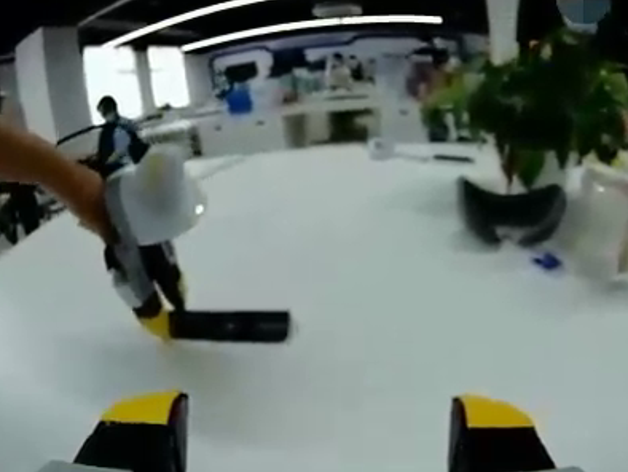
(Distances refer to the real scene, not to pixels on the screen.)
How far from point (413,18) is point (558,464)? Answer: About 5.203 m.
Need depth of point (550,227) from the camera. Answer: About 0.390 m.
Estimate the camera's range to point (338,386). Answer: About 0.268 m.
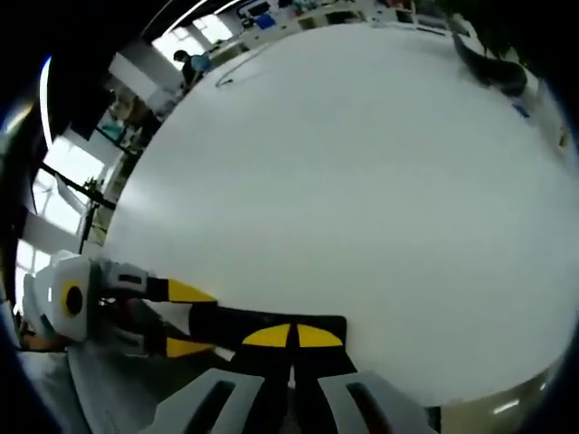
How far from point (314,152) is point (249,81)? Answer: About 0.386 m.
Need depth of point (431,224) from the camera. Answer: About 0.124 m.
Estimate the camera's range to point (226,105). Answer: About 0.362 m.
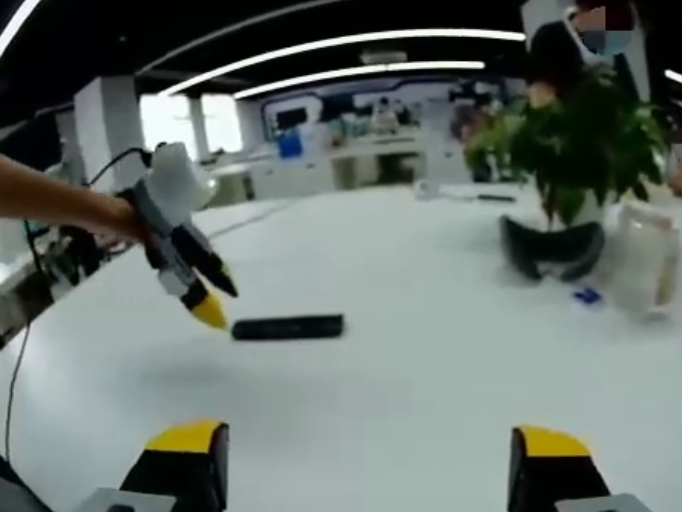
How far from point (558,498) is point (120,428)? Answer: About 0.393 m.
Need depth of point (120,428) from the camera. Answer: About 0.262 m.
Estimate the camera's range to point (558,498). Answer: About 0.051 m.
